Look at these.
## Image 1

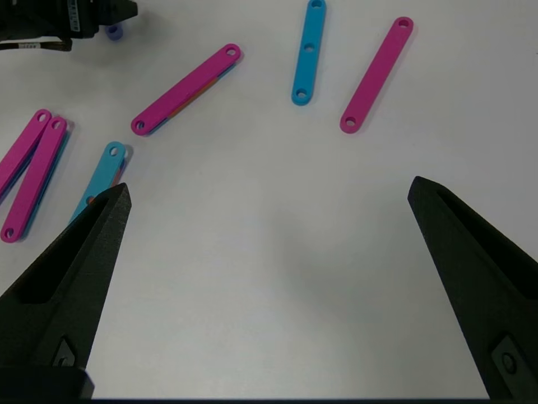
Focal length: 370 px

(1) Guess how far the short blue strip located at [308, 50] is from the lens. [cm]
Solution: 34.6 cm
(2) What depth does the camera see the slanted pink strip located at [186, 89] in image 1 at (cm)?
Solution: 34.0 cm
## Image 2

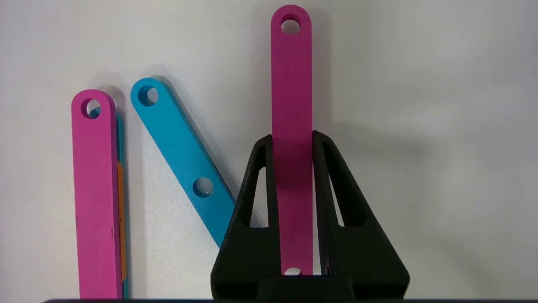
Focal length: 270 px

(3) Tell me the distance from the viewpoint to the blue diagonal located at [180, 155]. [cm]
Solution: 13.0 cm
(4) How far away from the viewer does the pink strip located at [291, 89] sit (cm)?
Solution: 12.0 cm
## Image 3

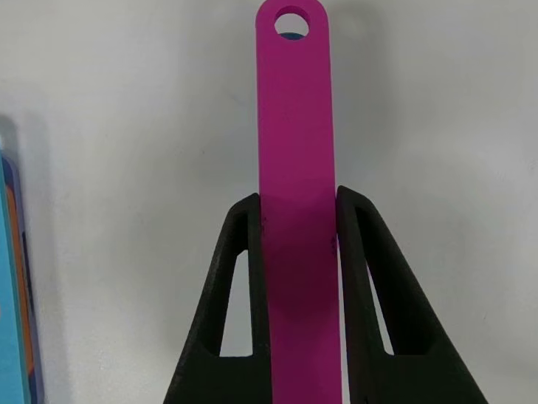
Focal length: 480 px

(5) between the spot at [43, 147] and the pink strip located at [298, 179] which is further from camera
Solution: the spot at [43, 147]
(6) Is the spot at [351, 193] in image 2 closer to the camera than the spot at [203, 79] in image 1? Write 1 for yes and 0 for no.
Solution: 1
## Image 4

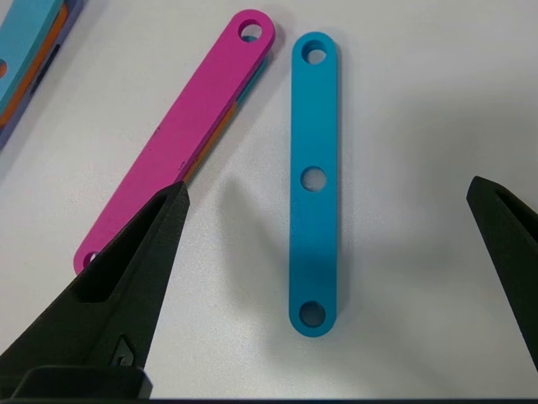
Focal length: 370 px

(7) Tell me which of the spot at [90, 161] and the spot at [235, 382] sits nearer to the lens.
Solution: the spot at [235, 382]
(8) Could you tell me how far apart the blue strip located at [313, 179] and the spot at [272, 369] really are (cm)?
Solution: 7.5 cm
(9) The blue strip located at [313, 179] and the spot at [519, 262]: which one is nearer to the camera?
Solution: the spot at [519, 262]
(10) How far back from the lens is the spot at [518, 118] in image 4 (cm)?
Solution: 12.9 cm
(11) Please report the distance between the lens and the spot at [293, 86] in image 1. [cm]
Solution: 33.5 cm
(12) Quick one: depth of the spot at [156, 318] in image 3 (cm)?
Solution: 15.3 cm
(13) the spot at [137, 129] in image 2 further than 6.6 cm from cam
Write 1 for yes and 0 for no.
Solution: 1
